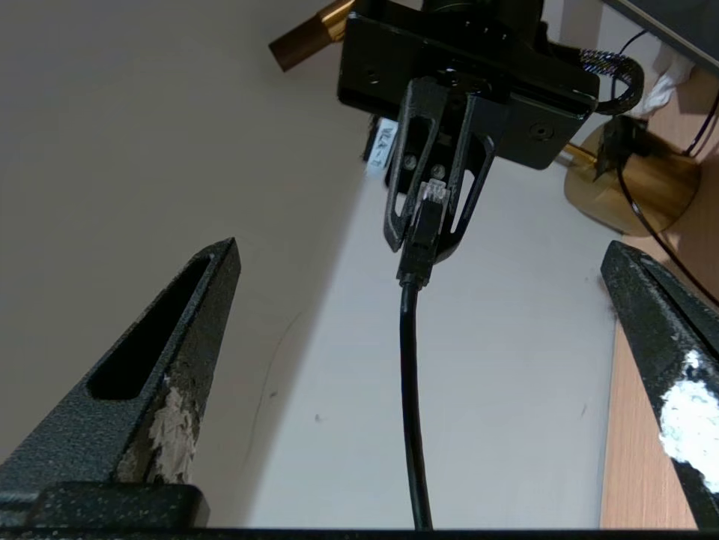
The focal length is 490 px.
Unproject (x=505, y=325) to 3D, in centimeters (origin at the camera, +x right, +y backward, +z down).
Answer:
(17.4, -57.0, 6.6)

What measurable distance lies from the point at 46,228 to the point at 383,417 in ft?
1.22

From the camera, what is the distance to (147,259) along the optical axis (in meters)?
0.48

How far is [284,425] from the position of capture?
46.5 cm

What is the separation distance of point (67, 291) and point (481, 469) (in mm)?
443

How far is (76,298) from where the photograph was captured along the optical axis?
45.2cm

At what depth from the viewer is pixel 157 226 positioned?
49.5 cm

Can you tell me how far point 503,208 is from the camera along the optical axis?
62.8cm

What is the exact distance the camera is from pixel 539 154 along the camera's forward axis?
244 millimetres

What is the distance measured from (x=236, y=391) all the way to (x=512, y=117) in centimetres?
35.8

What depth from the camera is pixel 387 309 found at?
0.54m

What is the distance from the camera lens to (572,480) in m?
0.53

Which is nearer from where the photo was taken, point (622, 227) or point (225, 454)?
point (225, 454)

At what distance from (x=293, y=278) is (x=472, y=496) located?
0.29 metres

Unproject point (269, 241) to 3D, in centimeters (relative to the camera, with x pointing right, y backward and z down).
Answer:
(-9.6, -52.5, -3.1)

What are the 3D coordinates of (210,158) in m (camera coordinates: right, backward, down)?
(-0.163, -0.536, -0.122)

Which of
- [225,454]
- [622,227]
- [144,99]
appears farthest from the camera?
[622,227]

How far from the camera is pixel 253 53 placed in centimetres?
59.9

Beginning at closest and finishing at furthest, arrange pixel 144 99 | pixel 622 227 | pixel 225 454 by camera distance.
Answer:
pixel 225 454
pixel 144 99
pixel 622 227

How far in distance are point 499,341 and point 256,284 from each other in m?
0.28

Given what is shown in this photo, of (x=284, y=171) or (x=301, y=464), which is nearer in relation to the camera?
(x=301, y=464)

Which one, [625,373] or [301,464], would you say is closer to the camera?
[301,464]

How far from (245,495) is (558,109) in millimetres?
402
